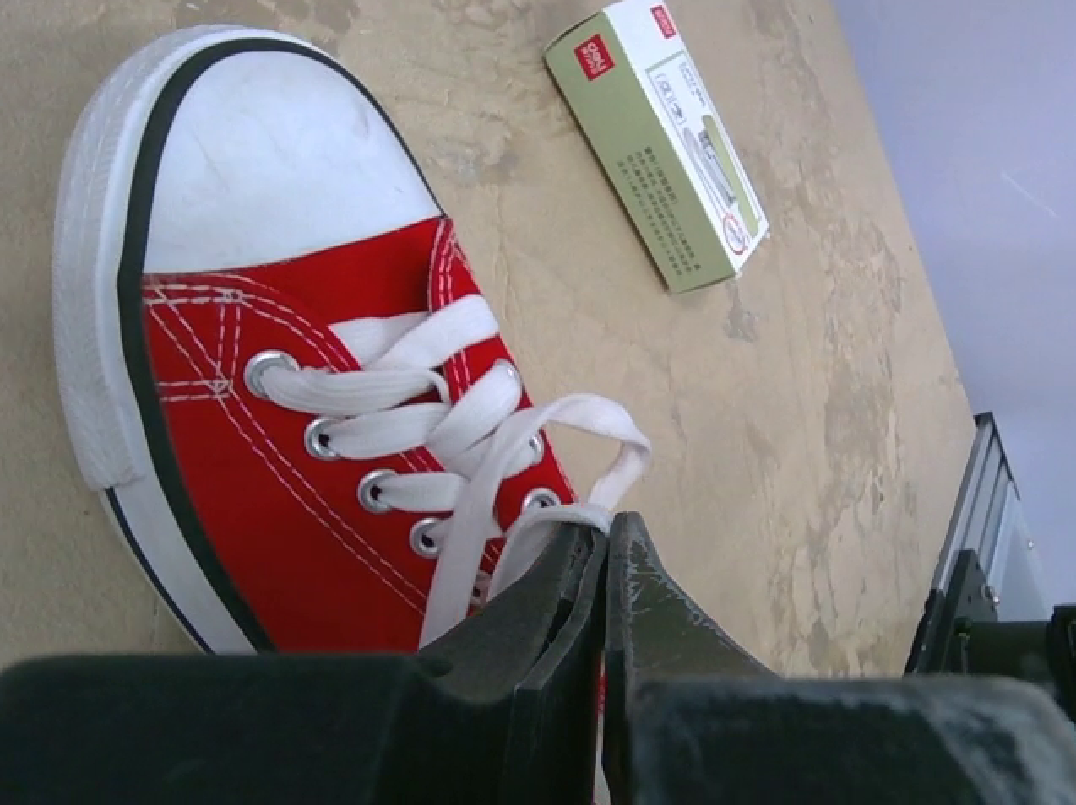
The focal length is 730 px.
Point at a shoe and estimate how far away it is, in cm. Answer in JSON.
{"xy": [320, 463], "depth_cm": 14.7}
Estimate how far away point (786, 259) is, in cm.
42.5
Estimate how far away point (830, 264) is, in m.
0.479
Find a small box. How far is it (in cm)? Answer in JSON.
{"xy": [617, 61], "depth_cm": 26.5}
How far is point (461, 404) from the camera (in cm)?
15.9
